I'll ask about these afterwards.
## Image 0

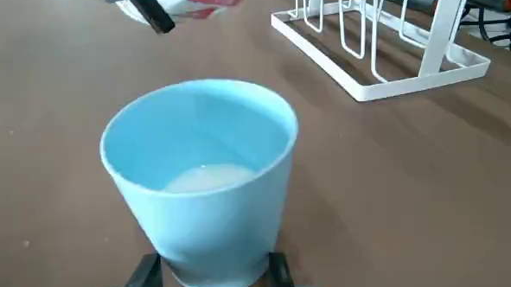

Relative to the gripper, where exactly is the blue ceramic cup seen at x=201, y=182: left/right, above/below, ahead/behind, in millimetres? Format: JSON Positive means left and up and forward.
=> {"left_mm": 8, "up_mm": 35, "forward_mm": 17}
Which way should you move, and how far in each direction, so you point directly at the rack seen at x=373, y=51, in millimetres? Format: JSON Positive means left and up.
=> {"left_mm": -132, "up_mm": 124}
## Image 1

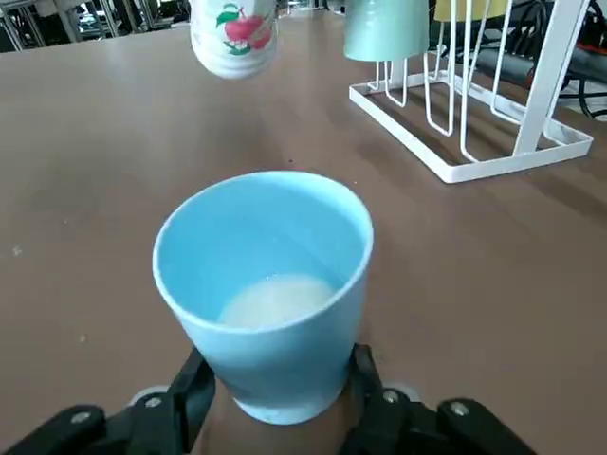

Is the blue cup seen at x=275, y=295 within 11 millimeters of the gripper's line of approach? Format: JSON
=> {"result": false}
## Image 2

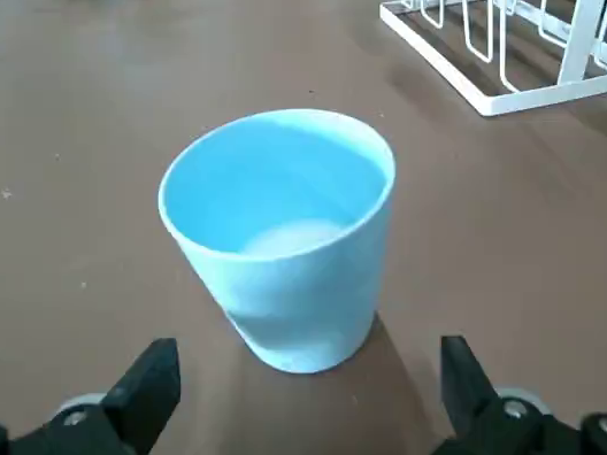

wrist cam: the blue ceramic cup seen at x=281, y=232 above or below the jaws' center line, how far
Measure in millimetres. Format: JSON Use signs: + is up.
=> {"up_mm": 29}
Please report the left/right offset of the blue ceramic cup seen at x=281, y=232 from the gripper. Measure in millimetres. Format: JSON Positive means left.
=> {"left_mm": 16}
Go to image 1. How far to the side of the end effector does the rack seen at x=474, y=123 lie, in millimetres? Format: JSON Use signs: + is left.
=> {"left_mm": -179}
